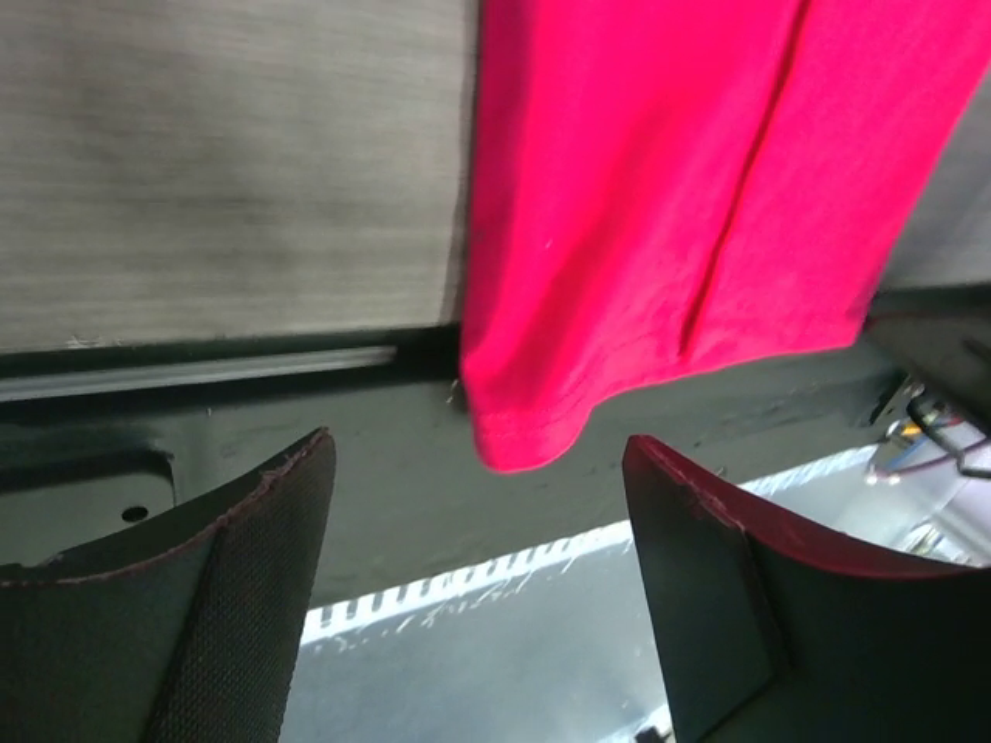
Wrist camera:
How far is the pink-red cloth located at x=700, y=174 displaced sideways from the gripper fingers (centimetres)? right 6.9 cm
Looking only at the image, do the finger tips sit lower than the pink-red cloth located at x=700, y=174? yes
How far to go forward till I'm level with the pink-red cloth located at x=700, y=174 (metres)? roughly 0.090 m
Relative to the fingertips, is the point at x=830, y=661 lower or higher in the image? lower
